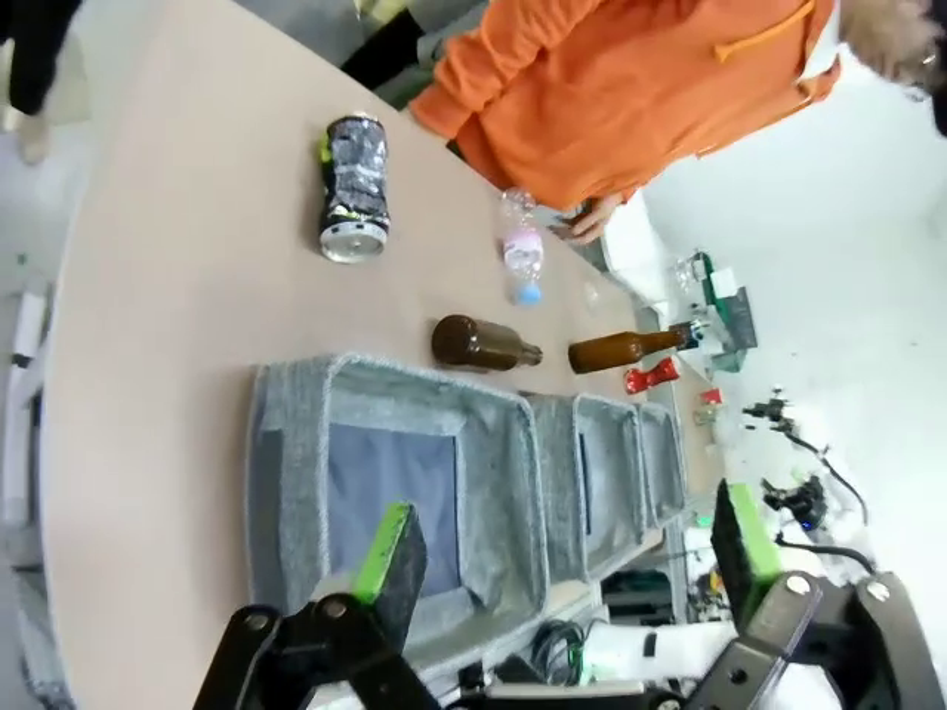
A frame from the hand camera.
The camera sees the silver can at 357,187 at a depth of 44 centimeters.
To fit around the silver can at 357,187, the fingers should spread 6 centimeters.
